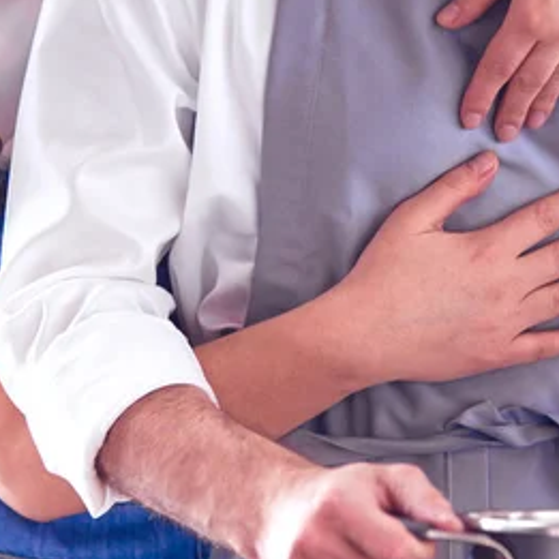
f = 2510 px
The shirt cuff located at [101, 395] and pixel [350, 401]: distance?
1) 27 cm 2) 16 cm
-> 1
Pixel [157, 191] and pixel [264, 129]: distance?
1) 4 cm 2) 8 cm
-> 2
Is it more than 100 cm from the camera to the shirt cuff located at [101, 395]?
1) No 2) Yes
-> 2
